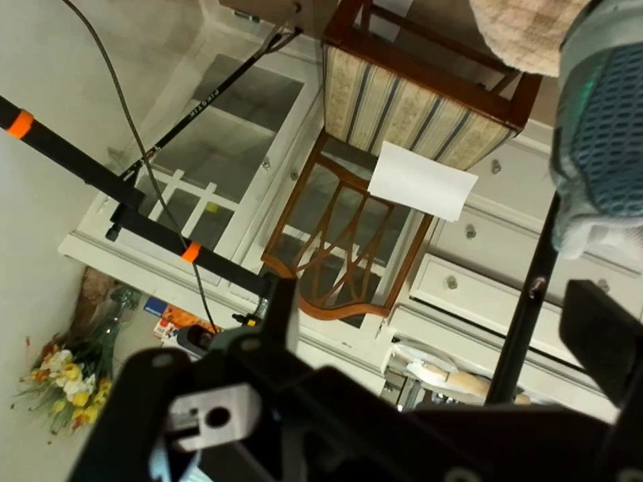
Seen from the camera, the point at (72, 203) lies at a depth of 1582 mm.
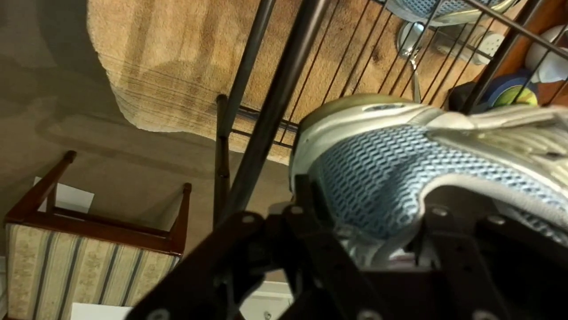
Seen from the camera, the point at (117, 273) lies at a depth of 1050 mm.
